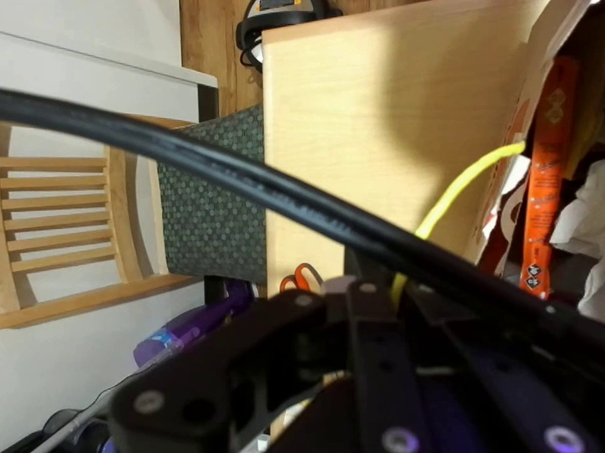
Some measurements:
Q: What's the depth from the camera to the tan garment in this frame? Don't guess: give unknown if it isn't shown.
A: unknown
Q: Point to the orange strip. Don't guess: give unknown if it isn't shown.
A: (544,188)
